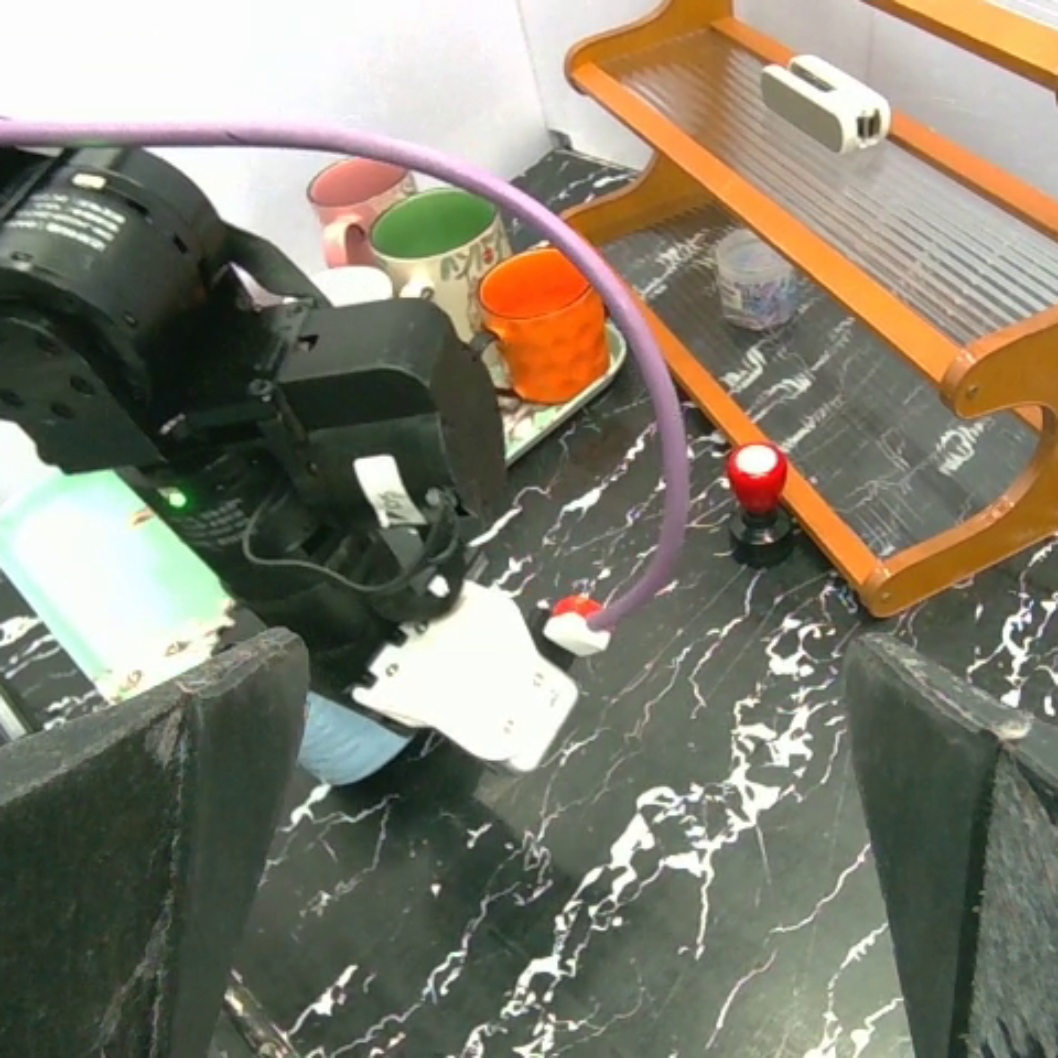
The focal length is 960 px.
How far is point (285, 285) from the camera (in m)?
0.31
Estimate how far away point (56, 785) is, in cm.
8.4
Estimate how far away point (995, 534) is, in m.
0.55
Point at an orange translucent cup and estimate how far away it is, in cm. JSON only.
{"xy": [545, 314], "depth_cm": 66.3}
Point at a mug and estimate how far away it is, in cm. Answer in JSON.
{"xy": [355, 188], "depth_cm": 76.2}
